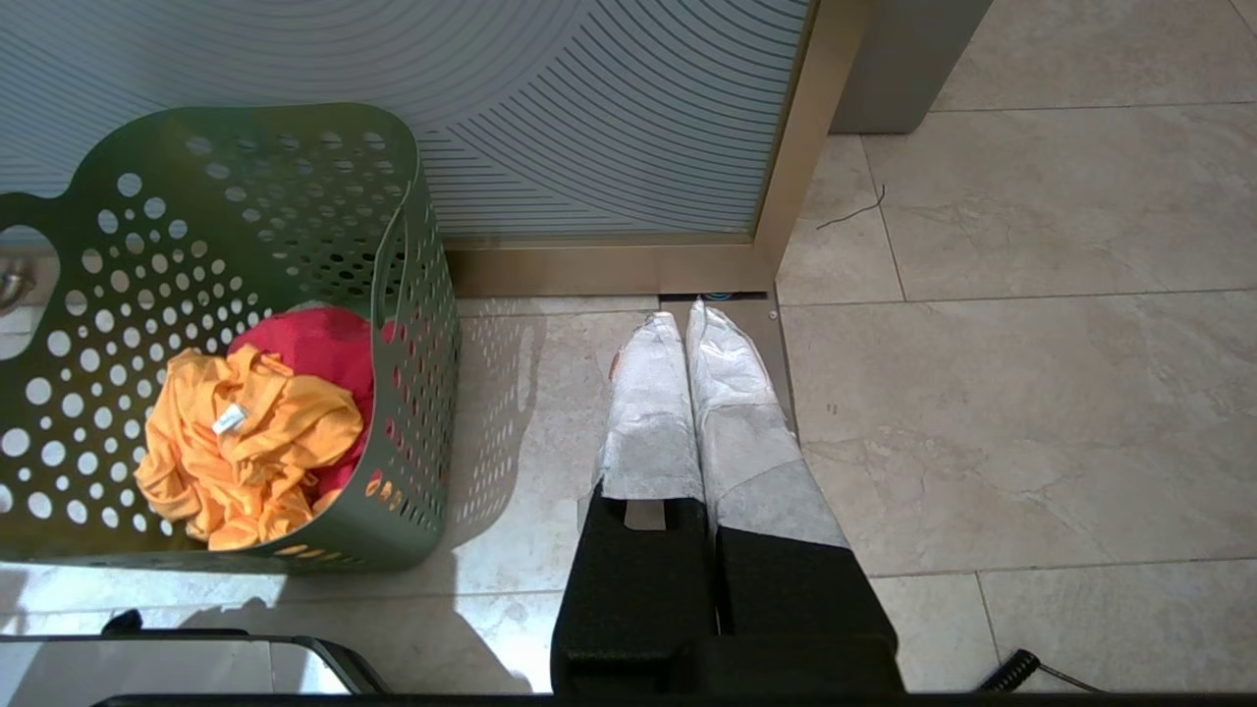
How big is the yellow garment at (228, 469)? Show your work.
Real size ≈ 17.3 cm
Opposite edges: (196, 537), (280, 363)
Apparent size = √((280 − 196)² + (537 − 363)²) = 193 px
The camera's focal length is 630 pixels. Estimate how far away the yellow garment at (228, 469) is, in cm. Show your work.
Depth = focal length × real size / apparent size = 630 × 17.3 / 193 = 56.5 cm
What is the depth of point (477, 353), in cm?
79.0
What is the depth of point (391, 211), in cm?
65.5
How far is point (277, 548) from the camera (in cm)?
42.9
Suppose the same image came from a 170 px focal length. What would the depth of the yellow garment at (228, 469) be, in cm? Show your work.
Depth = focal length × real size / apparent size = 170 × 17.3 / 193 = 15.2 cm
